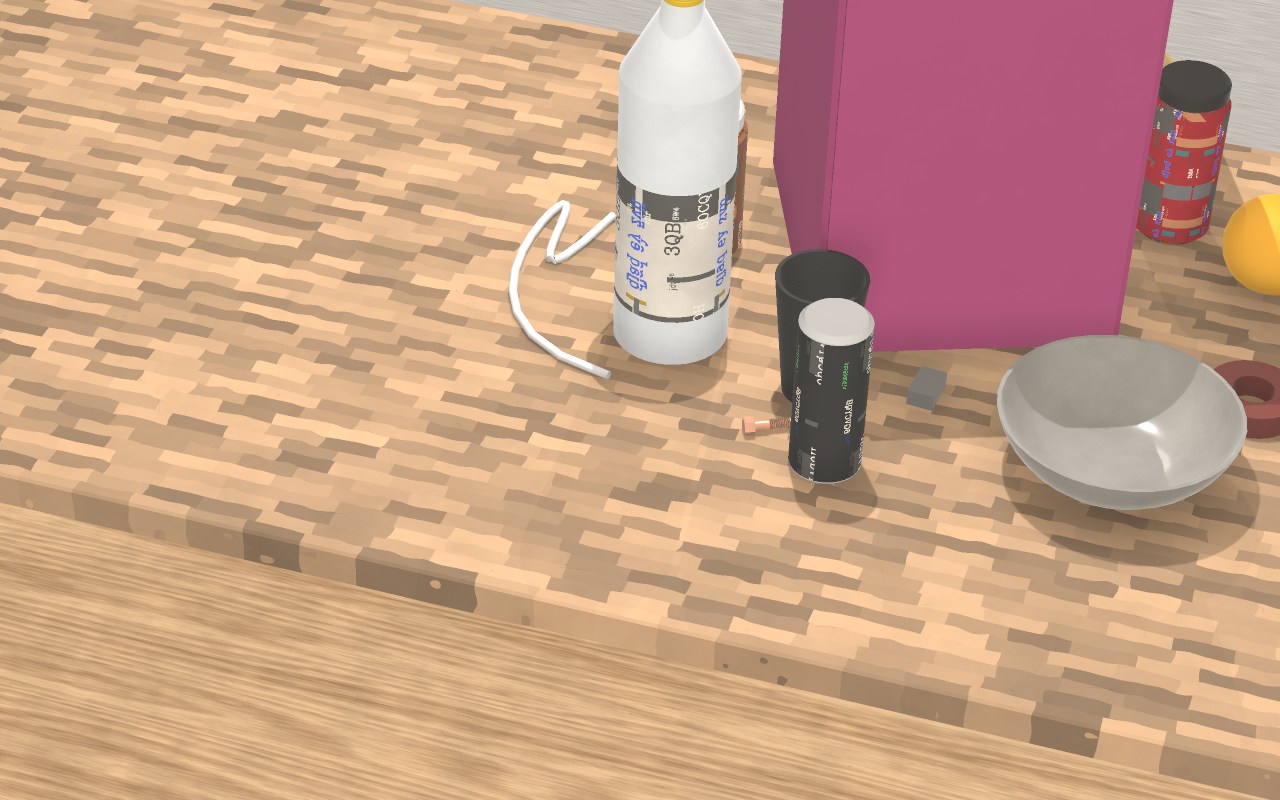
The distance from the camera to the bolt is 7 feet.
